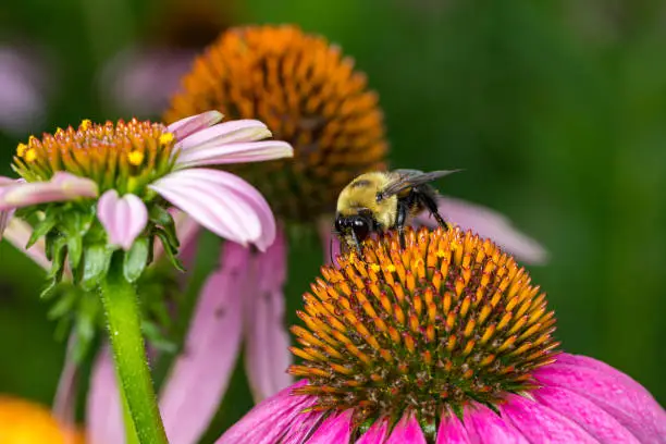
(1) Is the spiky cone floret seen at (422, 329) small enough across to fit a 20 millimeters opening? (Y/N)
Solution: N.
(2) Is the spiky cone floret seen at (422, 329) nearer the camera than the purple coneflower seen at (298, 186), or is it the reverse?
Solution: spiky cone floret
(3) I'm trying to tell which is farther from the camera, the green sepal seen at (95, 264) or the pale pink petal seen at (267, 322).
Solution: pale pink petal
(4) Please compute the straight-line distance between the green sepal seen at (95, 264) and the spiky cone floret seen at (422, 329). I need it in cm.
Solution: 4
